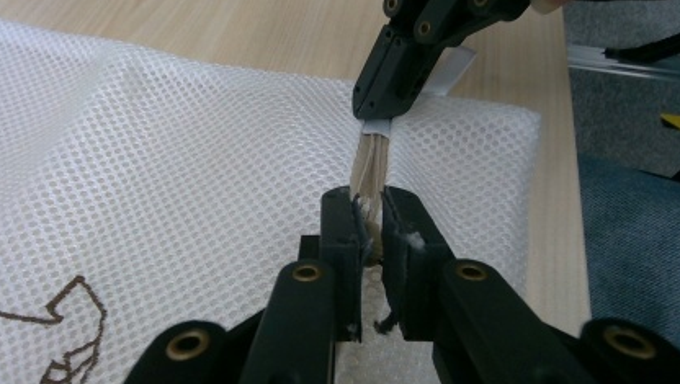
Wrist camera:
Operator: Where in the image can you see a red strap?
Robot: I don't see any red strap in this image.
Operator: Range to point column 247, row 316?
Robot: It's roughly 11 centimeters from the lens.
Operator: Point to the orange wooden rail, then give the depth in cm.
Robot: I'd need a view that shows the orange wooden rail, and this one doesn't.
Operator: From the camera, how far is point column 277, row 105?
Robot: 18 centimeters or so.
